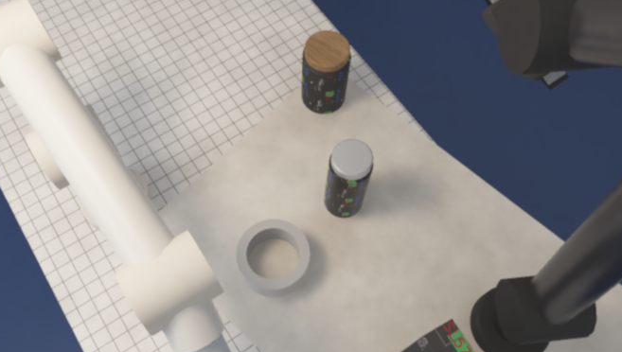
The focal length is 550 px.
Operator: Depth estimate for the jar seen at (347,178), please. I need it in centimetres.
Robot: 72.1 cm
Operator: Figure out the depth difference between pixel (471,44) and the closer pixel (135,172)
I need it in centimetres.
Robot: 94.8 cm
Operator: How far is pixel (279,174) from where the picture was taken, in centimetres?
Robot: 88.0 cm
